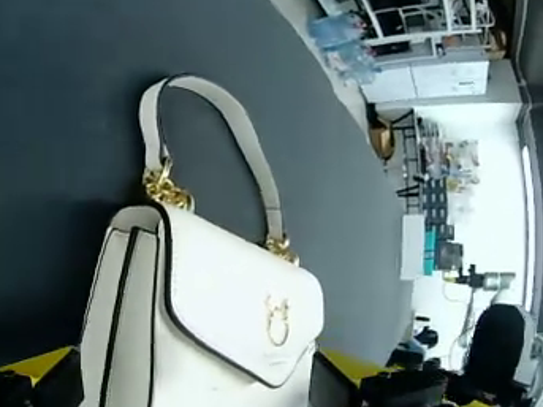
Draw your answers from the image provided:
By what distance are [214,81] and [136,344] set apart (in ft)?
0.685

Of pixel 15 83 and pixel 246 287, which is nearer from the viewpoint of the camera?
pixel 15 83

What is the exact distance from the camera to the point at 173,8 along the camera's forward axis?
0.722 ft

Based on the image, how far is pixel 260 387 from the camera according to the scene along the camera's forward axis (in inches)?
7.52

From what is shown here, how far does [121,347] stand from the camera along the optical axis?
13.0 cm

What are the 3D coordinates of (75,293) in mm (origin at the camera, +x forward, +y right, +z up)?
(142, -97, -45)

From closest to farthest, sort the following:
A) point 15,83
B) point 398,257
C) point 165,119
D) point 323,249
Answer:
point 15,83 < point 165,119 < point 323,249 < point 398,257

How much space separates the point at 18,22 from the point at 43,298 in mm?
143

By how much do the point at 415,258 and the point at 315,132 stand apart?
1.376 metres

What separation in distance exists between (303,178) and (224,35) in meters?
0.193

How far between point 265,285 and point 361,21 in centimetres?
388.1

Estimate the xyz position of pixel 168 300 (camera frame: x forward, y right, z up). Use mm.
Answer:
(129, -42, -40)

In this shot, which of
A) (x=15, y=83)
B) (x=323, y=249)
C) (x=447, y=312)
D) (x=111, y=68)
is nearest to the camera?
(x=15, y=83)

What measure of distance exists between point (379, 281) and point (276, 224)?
68.0cm

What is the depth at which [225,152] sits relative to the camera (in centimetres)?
26.6

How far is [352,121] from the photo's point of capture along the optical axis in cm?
66.8

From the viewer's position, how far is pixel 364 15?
11.838 feet

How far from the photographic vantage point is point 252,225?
296 mm

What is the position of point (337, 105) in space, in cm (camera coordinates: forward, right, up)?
(58.2, 12.5, 17.6)

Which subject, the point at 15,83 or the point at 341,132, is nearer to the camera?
the point at 15,83

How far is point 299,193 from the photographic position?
394 mm

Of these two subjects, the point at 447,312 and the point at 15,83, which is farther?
the point at 447,312

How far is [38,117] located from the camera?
13.0 centimetres
